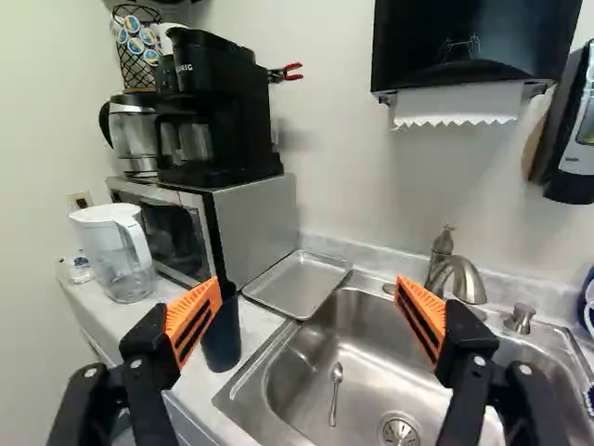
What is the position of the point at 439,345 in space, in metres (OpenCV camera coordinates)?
(0.072, 0.061, 0.119)

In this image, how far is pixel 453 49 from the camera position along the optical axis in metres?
0.338

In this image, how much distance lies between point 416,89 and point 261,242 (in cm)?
54.0

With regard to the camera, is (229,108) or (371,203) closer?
(229,108)

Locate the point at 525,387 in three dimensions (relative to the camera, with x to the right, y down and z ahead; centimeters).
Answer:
(9.3, 6.6, 9.0)

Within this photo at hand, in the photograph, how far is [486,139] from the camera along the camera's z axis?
1.676 feet

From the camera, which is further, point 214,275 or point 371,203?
point 371,203

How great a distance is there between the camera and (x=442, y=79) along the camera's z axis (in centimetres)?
36.0

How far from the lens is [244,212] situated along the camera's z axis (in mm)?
610

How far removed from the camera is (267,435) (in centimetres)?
34.4

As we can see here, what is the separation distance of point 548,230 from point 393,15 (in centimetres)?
57.3

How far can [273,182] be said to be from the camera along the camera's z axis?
691mm

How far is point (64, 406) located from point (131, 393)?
0.026 meters

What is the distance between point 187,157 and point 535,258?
3.133 ft

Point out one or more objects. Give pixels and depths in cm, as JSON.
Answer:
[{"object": "tap", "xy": [458, 274], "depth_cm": 38.4}, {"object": "drain", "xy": [399, 431], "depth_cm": 50.1}, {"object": "microwave", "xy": [254, 217], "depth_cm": 65.1}, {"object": "tray", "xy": [299, 281], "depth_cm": 68.7}, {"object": "cup", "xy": [223, 334], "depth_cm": 41.7}, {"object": "counter", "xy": [263, 322], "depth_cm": 54.0}]

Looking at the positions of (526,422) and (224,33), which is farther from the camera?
(224,33)

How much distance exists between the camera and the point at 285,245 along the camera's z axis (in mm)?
822

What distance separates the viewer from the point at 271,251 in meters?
0.756
